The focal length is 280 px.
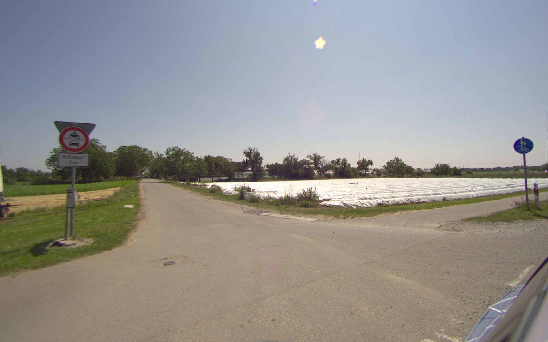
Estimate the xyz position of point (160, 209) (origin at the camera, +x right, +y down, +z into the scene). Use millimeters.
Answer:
(-5107, 1870, 13133)

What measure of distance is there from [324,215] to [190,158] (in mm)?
62155

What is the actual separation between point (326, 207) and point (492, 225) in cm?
699

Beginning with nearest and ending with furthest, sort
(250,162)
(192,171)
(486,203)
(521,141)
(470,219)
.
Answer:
(470,219) → (521,141) → (486,203) → (192,171) → (250,162)

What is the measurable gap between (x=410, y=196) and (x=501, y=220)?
14.5m

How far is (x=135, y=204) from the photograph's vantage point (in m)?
15.3

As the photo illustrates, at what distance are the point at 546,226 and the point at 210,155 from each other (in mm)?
68307

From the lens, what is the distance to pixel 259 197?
1930 cm

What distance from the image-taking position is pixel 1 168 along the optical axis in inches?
519

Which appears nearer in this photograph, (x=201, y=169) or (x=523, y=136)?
(x=523, y=136)

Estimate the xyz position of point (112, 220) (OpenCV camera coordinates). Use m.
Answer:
(-5.39, 1.75, 9.68)

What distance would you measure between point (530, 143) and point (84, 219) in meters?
16.9

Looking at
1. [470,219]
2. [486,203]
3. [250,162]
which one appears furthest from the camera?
[250,162]

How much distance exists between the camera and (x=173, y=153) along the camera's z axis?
66916mm

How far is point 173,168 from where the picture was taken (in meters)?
66.2

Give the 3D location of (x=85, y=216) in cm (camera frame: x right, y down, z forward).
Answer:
(-736, 187, 1131)

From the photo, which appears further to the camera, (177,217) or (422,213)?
(422,213)

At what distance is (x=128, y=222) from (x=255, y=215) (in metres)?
4.60

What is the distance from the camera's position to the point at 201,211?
495 inches

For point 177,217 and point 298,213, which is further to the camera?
point 298,213

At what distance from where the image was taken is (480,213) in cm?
1109

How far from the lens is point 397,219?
972 cm

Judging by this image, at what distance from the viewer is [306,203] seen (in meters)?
14.0
